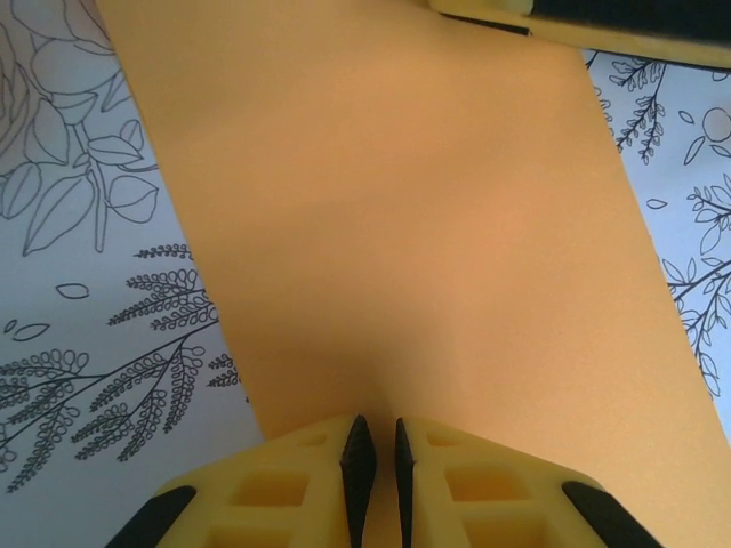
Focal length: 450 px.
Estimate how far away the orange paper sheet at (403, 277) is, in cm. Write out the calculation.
True size ≈ 9.9 cm
Edges: (228, 344), (632, 191)
Apparent size = √((632 − 228)² + (344 − 191)²) = 432 px
Distance = focal length × true size / apparent size = 450 × 9.9 / 432 = 10.3 cm
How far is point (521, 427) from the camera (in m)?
0.100
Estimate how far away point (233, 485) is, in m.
0.066
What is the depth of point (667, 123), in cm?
10.9
